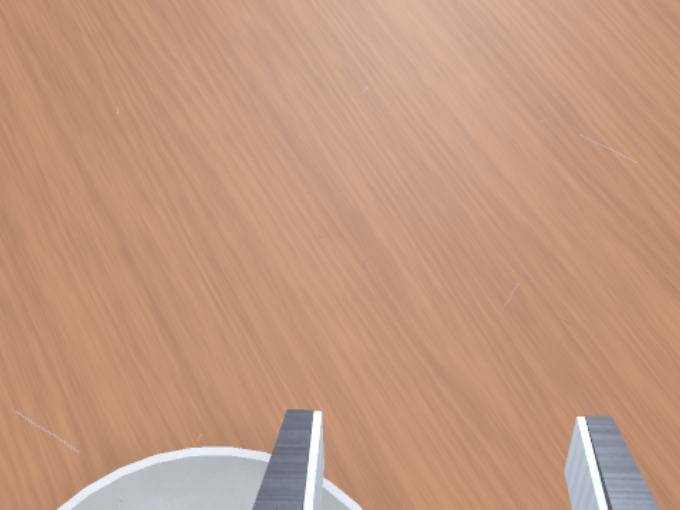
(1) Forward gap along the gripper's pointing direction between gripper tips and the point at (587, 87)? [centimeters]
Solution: I'd say 31.7 cm.
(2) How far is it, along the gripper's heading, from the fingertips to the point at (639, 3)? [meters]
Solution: Roughly 0.378 m ahead of the tips.
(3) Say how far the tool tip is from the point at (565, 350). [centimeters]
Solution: 24.5 cm away.
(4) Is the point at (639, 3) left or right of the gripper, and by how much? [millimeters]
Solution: Something like 135 mm right.
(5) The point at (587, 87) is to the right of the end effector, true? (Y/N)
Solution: Y
